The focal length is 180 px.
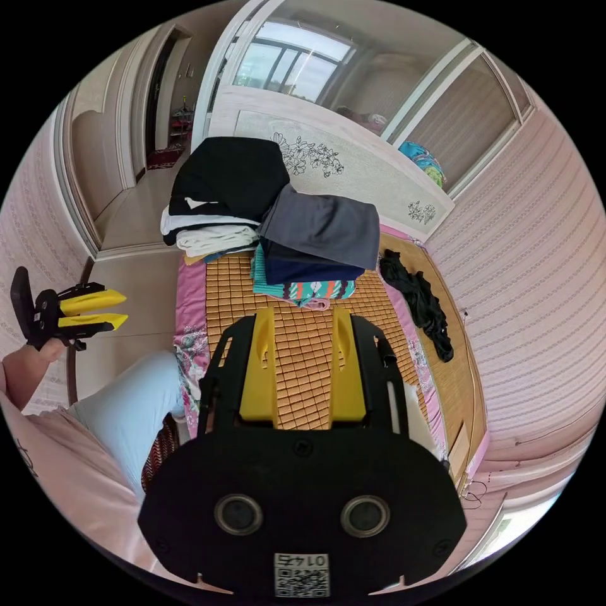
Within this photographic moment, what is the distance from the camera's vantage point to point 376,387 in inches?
2.62

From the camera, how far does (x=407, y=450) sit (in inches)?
1.56

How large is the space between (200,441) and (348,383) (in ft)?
0.198

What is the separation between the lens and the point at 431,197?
0.919 metres

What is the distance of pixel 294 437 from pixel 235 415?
0.025m

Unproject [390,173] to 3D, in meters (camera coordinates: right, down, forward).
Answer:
(0.487, -0.738, 0.733)

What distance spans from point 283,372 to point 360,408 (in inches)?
15.85

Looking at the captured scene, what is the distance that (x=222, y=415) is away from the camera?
2.22 inches

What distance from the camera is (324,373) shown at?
0.469 meters

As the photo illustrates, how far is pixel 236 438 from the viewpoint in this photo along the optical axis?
0.045m

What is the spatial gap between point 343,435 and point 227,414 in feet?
0.139

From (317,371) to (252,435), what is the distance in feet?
1.459

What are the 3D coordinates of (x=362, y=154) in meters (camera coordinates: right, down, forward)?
(0.286, -0.726, 0.622)

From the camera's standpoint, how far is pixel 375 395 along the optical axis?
0.208ft

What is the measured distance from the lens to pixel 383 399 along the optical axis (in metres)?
0.062

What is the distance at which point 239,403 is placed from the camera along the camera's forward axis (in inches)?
2.42

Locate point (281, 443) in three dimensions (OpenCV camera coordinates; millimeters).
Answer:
(-6, 41, 45)

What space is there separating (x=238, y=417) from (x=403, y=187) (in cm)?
126.7
